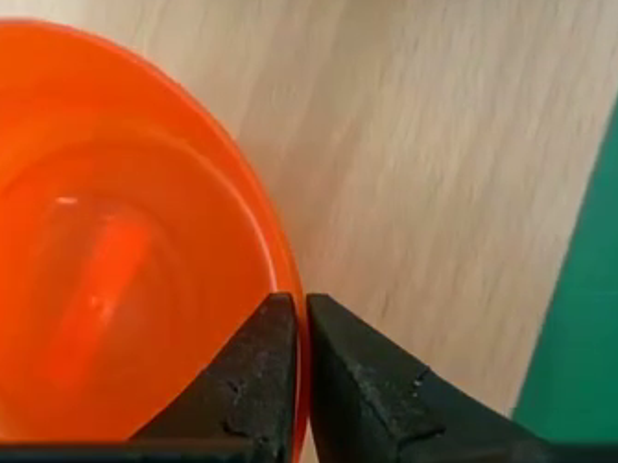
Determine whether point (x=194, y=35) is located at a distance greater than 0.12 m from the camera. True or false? True.
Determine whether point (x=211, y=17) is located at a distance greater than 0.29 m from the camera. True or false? False.
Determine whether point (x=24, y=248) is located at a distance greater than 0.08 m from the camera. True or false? True.
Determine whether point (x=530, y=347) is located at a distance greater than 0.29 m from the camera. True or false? False.
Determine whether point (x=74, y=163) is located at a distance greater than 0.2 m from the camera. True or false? False.
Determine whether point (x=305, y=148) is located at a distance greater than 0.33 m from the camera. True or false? False.
